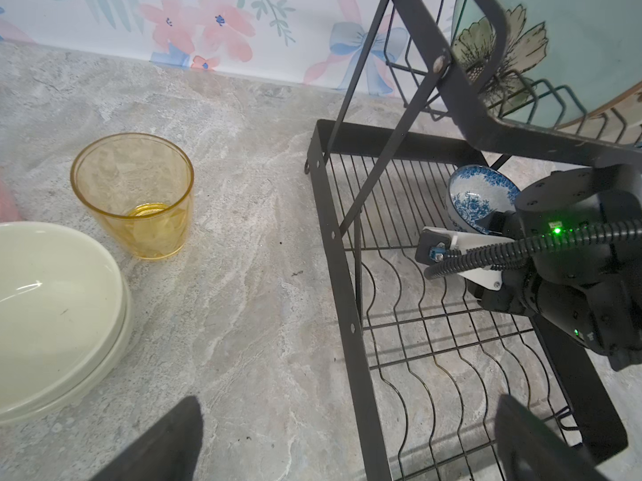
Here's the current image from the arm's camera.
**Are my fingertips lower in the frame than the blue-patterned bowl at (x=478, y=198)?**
Yes.

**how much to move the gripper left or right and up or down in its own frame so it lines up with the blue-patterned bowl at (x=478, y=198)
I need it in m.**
The gripper should go 0.201 m to the right and 0.062 m down.

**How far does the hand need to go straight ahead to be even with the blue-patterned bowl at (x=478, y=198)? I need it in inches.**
Estimated 14.4 in.

